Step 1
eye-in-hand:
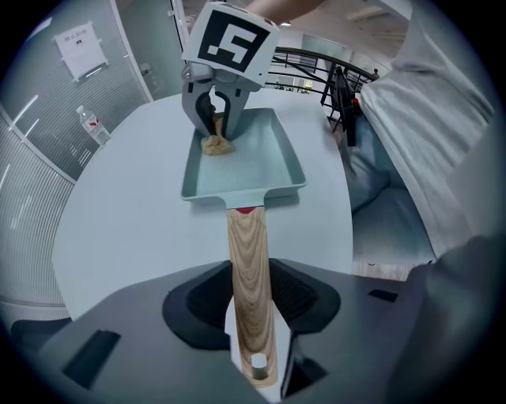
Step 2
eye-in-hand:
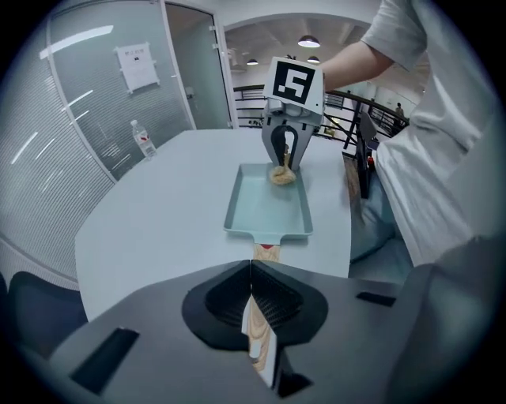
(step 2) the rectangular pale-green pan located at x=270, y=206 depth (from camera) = 254 mm
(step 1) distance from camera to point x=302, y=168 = 153 mm
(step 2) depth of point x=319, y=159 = 360 mm
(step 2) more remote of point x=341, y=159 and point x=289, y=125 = point x=341, y=159
